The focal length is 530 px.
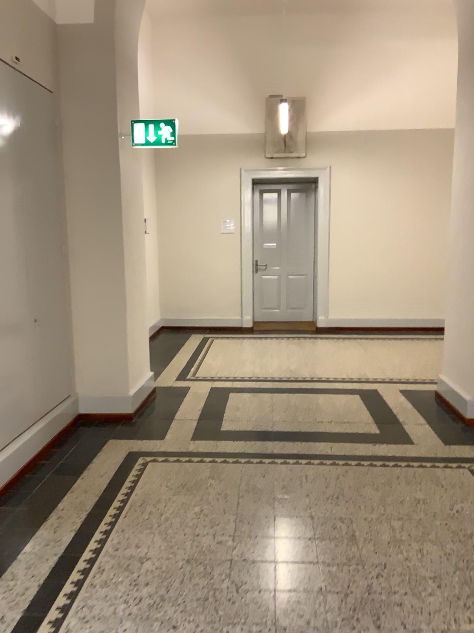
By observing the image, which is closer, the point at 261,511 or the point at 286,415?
the point at 261,511

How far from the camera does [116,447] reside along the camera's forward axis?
3721mm

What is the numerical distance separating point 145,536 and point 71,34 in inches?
136

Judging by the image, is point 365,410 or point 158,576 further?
point 365,410

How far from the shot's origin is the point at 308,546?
99.6 inches

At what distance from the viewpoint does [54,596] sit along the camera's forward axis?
2189 millimetres

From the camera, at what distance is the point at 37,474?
329cm

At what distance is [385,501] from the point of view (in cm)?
294

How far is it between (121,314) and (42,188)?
1166 millimetres

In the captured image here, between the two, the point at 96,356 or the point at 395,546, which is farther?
the point at 96,356

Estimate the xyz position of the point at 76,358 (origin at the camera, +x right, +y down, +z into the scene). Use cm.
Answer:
(-128, 35, 420)

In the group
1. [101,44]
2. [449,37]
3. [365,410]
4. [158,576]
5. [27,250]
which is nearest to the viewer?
[158,576]

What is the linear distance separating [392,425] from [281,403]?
0.98 metres

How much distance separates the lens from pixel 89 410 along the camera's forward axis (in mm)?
4254

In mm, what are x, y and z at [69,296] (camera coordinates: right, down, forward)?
(-1316, -139, 4117)

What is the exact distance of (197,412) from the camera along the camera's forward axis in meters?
4.40

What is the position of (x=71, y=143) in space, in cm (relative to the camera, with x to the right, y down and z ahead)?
(-125, -128, 396)

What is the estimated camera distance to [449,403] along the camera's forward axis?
14.8ft

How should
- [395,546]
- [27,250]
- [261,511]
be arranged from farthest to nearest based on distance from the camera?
[27,250], [261,511], [395,546]

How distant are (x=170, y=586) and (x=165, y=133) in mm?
3146

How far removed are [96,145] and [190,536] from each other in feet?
9.57

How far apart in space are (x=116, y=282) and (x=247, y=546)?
2427 mm

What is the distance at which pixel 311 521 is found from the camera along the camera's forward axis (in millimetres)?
2748
